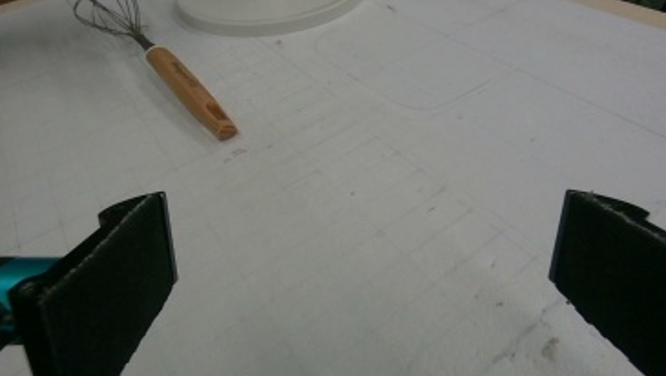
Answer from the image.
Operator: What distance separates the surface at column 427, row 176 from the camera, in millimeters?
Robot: Around 235 millimeters.
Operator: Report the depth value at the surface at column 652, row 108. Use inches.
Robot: It's 10.3 inches away.
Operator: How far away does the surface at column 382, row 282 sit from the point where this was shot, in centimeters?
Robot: About 19.0 centimeters from the camera.
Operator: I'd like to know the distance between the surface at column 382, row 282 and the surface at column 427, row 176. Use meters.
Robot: About 0.075 meters, straight-line.
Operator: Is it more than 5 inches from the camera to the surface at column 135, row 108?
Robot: yes
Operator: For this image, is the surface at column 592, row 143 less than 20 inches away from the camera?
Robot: yes
